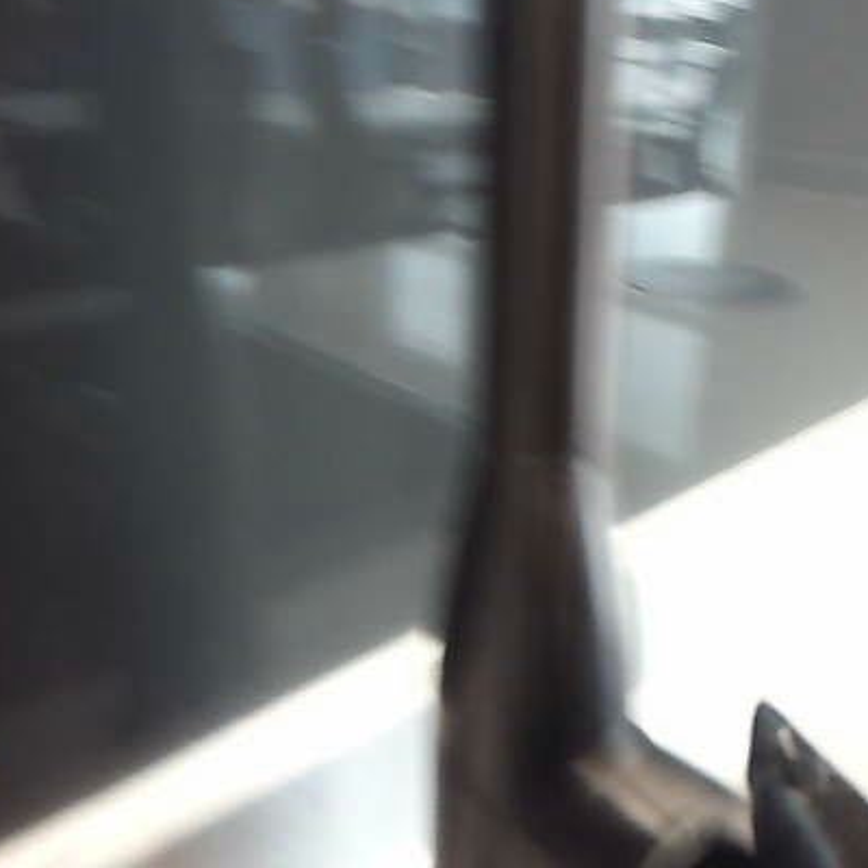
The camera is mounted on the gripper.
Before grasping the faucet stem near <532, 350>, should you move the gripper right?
Yep.
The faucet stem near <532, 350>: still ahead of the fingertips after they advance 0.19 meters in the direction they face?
Nope.
